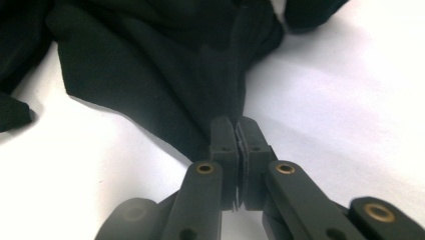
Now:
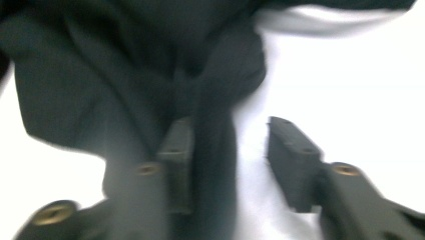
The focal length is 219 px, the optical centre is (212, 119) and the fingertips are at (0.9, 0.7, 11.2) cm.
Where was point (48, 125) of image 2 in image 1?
[88, 87]
